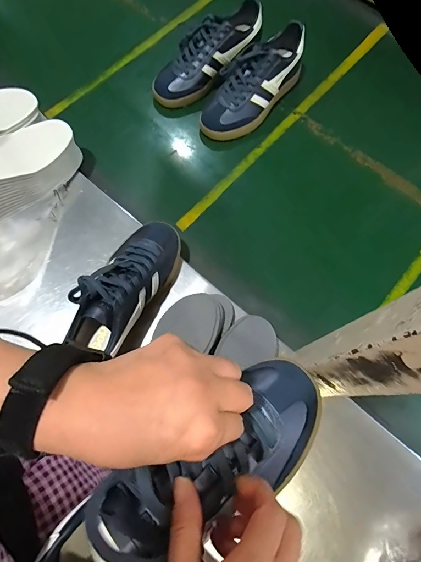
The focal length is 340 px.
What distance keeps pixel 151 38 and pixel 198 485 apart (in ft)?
2.714

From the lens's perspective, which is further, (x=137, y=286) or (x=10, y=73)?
(x=10, y=73)

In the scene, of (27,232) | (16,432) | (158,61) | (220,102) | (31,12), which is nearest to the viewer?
(16,432)

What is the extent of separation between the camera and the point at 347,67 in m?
0.741

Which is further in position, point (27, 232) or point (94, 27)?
point (94, 27)

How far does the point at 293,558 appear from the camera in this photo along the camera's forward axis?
200 millimetres

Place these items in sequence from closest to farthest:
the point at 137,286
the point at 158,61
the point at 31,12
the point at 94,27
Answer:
the point at 137,286
the point at 158,61
the point at 31,12
the point at 94,27

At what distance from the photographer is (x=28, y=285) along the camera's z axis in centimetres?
52.4

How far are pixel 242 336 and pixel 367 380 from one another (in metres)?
0.254

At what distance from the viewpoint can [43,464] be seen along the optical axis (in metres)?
0.326

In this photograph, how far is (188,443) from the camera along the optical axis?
183 mm

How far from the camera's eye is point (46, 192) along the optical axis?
21.53 inches

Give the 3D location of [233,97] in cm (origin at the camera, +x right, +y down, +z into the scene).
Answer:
(4.3, -33.6, 62.6)

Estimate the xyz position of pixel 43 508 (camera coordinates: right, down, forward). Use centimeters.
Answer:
(-14.6, 19.9, 29.9)

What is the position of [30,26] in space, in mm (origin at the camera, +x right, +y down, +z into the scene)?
(-407, -575, 774)

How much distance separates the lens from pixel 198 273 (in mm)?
569

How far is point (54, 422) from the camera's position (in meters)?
0.187

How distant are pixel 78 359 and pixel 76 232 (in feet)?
1.302

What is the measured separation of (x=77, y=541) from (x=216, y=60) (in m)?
0.748

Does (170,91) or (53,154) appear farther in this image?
(170,91)

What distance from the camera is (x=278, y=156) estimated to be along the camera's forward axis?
614 mm

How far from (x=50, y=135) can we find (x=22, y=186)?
9.7 centimetres

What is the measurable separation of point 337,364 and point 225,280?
0.350 metres
